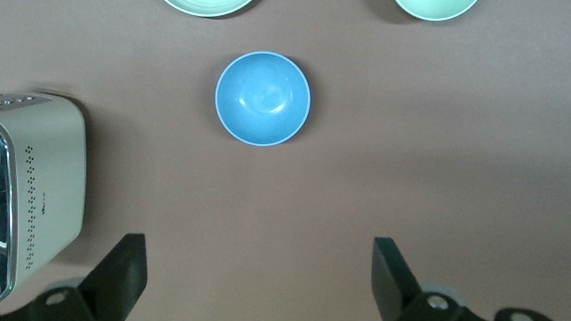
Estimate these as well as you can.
Operator: Would the tool's pointing direction hit within 2.2 centimeters of the blue bowl at (263, 98)? Answer yes or no.
Robot: no
Operator: Along the approach axis only, how far from the fingertips to the blue bowl at (263, 98)?
Robot: approximately 43.5 centimeters
